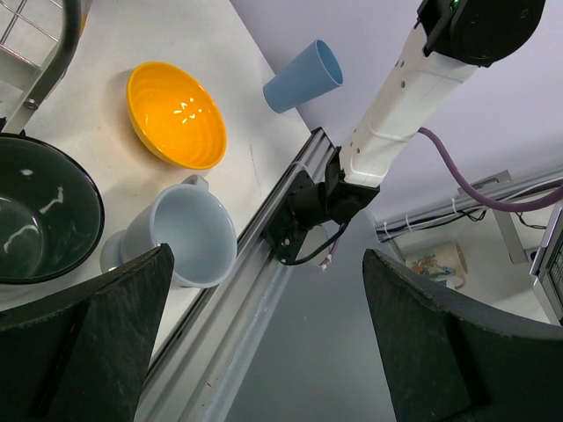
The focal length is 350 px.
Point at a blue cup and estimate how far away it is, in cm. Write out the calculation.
Position in the image: (313, 74)
Endpoints: (263, 95), (336, 59)
Span in the image = √((336 - 263)² + (95 - 59)²) = 81 px
Actual span ≈ 14.3 cm
Depth = focal length · actual span / span in the image = 350 · 14.3 / 81 = 61.8 cm
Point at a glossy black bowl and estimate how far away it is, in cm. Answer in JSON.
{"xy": [51, 206], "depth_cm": 24.6}
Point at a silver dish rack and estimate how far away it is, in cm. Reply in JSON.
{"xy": [36, 79], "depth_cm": 23.1}
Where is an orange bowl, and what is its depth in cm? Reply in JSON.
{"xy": [177, 120], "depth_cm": 40.9}
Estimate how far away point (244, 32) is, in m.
0.655
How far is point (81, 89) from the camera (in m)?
0.343
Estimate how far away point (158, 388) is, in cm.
30.5
